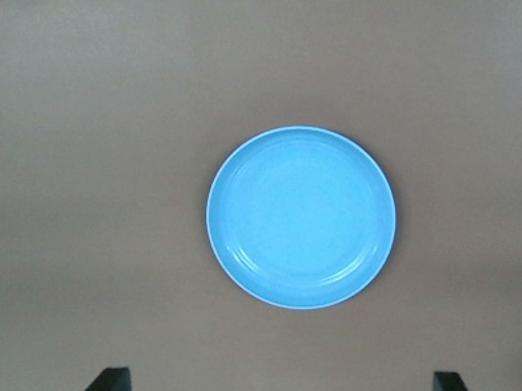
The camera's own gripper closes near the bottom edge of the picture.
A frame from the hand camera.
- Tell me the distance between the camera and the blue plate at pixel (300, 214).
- Roughly 0.556 meters.
